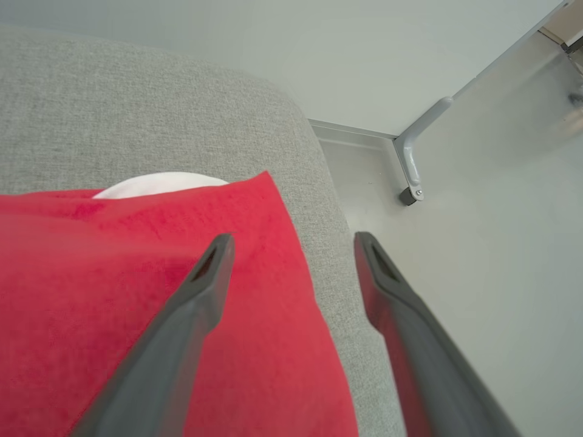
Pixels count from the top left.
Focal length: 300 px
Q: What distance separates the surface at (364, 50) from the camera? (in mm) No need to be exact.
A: about 598 mm
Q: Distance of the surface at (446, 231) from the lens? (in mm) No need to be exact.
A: about 874 mm
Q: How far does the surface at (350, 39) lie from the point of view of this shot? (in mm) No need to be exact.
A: about 568 mm
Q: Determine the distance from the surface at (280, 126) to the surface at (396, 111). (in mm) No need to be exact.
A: about 621 mm
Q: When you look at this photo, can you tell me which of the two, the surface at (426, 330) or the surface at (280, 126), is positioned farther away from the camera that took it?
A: the surface at (280, 126)
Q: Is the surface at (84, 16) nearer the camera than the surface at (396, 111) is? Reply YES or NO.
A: YES
